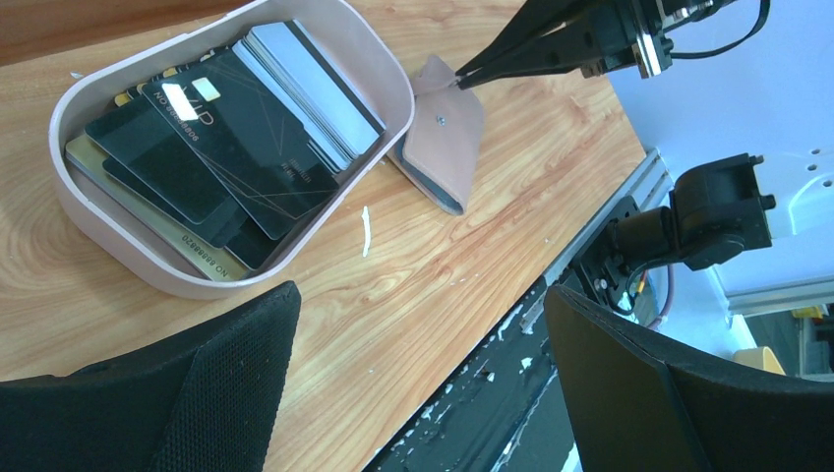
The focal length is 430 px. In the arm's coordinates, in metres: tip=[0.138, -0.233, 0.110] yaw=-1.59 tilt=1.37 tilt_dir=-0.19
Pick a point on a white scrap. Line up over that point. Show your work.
White scrap: at (366, 216)
Where the gripper would land: (299, 337)
Gap right in the image ≈ 0.032 m
Gap up in the image ≈ 0.083 m
Image right, in the arm's axes = (cos(yaw), sin(yaw)) = (cos(-1.59), sin(-1.59)) = (-0.019, -1.000)
Image up, in the arm's axes = (-sin(yaw), cos(yaw)) = (1.000, -0.019)
Move = gap right × image right + gap up × image up = 0.032 × (-0.019, -1.000) + 0.083 × (1.000, -0.019) = (0.082, -0.034) m
Target = tip + move = (0.138, -0.233) + (0.082, -0.034) = (0.220, -0.267) m
Distance to move = √(0.082² + (-0.034)²) = 0.089 m
Already lined up (within 0.02 m)? 0.089 ≥ 0.02, so no
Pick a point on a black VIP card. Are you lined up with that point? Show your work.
Black VIP card: at (221, 108)
Where the gripper would land: (299, 337)
Gap right in the image ≈ -0.068 m
Gap up in the image ≈ 0.093 m
Image right, in the arm's axes = (cos(yaw), sin(yaw)) = (cos(-1.59), sin(-1.59)) = (-0.019, -1.000)
Image up, in the arm's axes = (-sin(yaw), cos(yaw)) = (1.000, -0.019)
Move = gap right × image right + gap up × image up = -0.068 × (-0.019, -1.000) + 0.093 × (1.000, -0.019) = (0.094, 0.066) m
Target = tip + move = (0.138, -0.233) + (0.094, 0.066) = (0.232, -0.167) m
Distance to move = √(0.094² + 0.066²) = 0.115 m
Lined up (within 0.02 m)? 0.115 ≥ 0.02, so no
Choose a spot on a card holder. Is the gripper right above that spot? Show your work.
Card holder: at (436, 152)
Where the gripper would land: (299, 337)
Gap right in the image ≈ 0.070 m
Gap up in the image ≈ 0.136 m
Image right, in the arm's axes = (cos(yaw), sin(yaw)) = (cos(-1.59), sin(-1.59)) = (-0.019, -1.000)
Image up, in the arm's axes = (-sin(yaw), cos(yaw)) = (1.000, -0.019)
Move = gap right × image right + gap up × image up = 0.070 × (-0.019, -1.000) + 0.136 × (1.000, -0.019) = (0.135, -0.073) m
Target = tip + move = (0.138, -0.233) + (0.135, -0.073) = (0.273, -0.306) m
Distance to move = √(0.135² + (-0.073)²) = 0.153 m
Lined up (within 0.02 m)? 0.153 ≥ 0.02, so no
